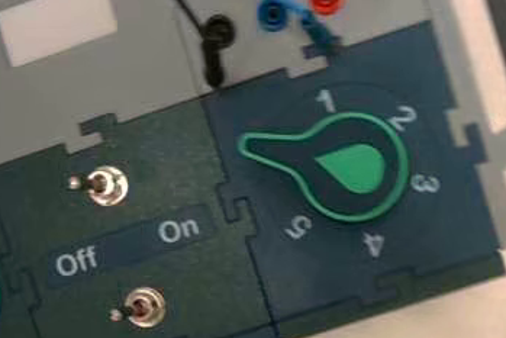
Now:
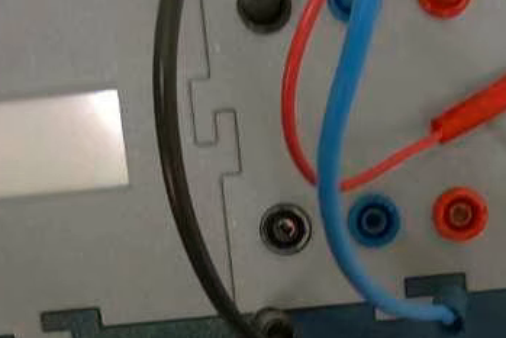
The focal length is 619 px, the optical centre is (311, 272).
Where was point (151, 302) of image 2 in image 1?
[145, 100]
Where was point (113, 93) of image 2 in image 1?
out of view
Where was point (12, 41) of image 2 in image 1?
out of view
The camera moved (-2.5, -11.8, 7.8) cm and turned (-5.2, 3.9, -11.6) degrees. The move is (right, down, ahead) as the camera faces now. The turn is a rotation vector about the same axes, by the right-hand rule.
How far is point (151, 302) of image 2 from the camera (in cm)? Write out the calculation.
Match in image 1: (145, 100)
Lens distortion: small
With the camera's turn undone = (145, 100) rotated by (5.2, -3.9, 11.6) degrees = (139, -2)
Shift in y = -2 − 302 = -304 px
Pixels from centre = -2 − 272 = -274 px
Depth = (focal length × move down − pixels from centre × move ahead) / shift = (619 × (-11.8) − (-274) × 7.8) / (-304) = (-7304.2 − (-2137.2)) / (-304) = -5167 / (-304) = 17.0 cm
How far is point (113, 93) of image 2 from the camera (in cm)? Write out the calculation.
Match in image 1: out of view, so can't triangulate
Estimated depth ≈ 16.0 cm
